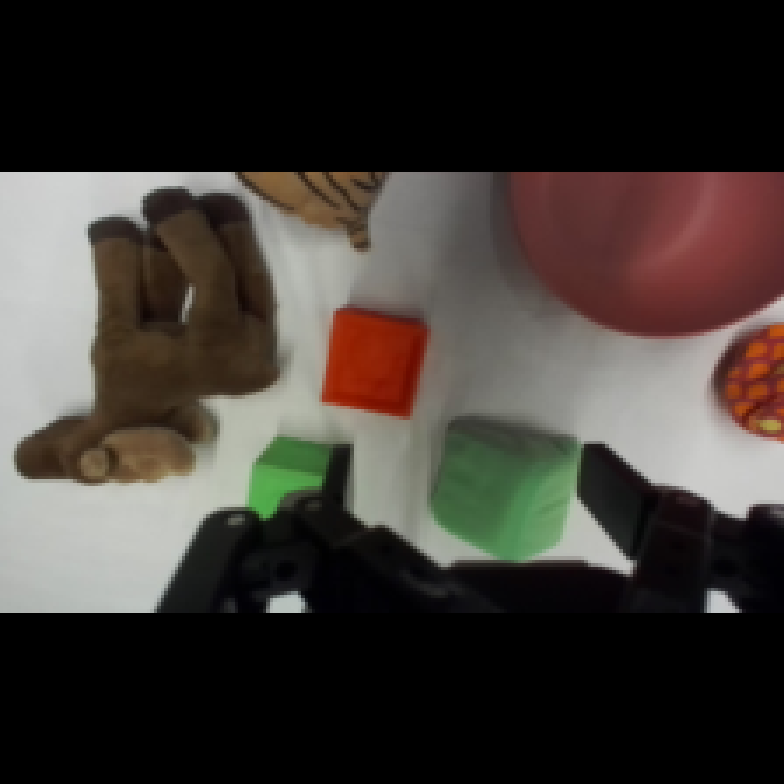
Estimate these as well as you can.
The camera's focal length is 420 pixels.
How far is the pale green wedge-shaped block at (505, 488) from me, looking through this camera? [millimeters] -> 276 millimeters
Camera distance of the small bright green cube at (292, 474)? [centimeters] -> 27 centimeters
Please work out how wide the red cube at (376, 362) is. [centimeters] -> 5 centimeters
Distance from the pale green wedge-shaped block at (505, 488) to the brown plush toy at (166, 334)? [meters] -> 0.23 meters
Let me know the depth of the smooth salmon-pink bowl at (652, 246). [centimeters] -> 27 centimeters
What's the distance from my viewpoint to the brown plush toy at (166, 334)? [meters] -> 0.26 meters
